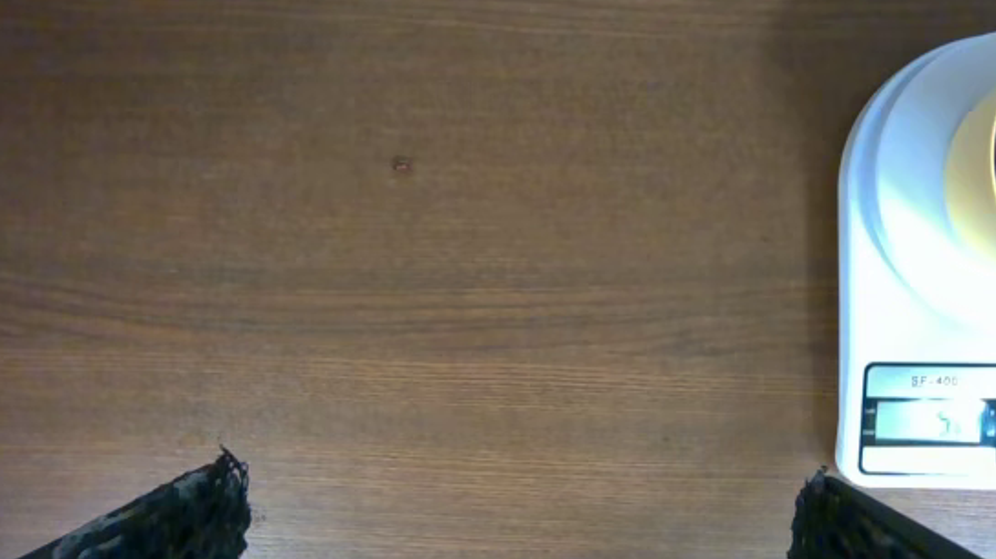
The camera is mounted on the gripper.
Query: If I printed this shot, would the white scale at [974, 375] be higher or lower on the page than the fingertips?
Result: higher
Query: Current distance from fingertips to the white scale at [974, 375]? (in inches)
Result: 11
